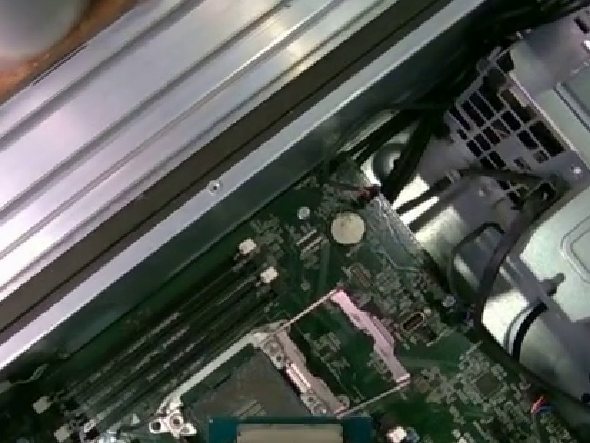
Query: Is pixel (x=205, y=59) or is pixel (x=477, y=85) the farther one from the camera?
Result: pixel (x=205, y=59)
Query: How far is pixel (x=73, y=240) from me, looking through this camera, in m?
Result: 0.352
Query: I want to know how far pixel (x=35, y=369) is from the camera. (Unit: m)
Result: 0.298
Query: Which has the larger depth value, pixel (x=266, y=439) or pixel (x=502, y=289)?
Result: pixel (x=502, y=289)
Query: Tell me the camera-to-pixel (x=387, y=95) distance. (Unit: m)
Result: 0.307
